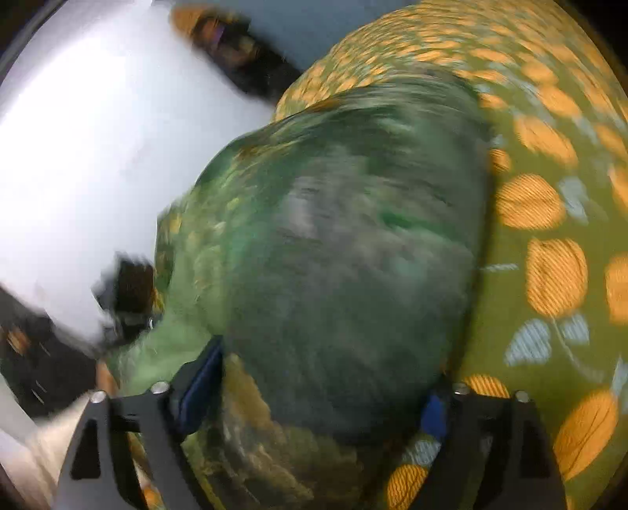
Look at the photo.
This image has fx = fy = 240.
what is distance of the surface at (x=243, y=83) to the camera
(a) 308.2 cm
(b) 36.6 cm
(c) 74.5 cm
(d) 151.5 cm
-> d
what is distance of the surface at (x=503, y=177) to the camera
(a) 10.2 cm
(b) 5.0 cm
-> a
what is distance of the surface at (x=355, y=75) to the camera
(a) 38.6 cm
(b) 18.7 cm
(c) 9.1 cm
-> a
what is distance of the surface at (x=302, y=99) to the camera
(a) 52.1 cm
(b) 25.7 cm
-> a
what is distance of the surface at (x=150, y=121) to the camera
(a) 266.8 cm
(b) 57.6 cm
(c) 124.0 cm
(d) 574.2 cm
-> c
